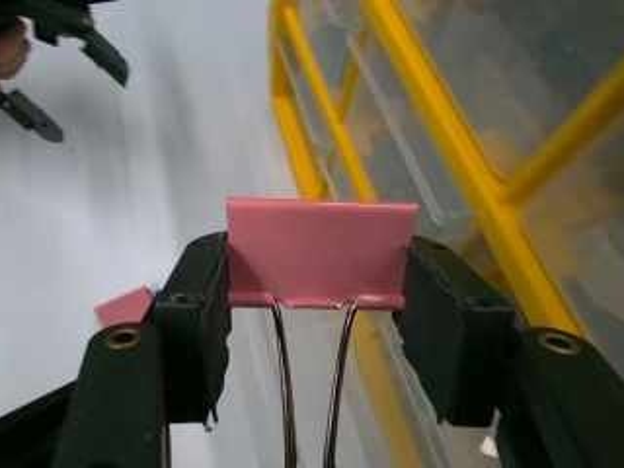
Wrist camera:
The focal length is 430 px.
The distance from the camera to point (379, 390) is 30.7 centimeters.
Measured from the camera, the closer of point (525, 207) and point (441, 88) is point (525, 207).
Looking through the camera, point (174, 180) is about 38.8 centimeters away.
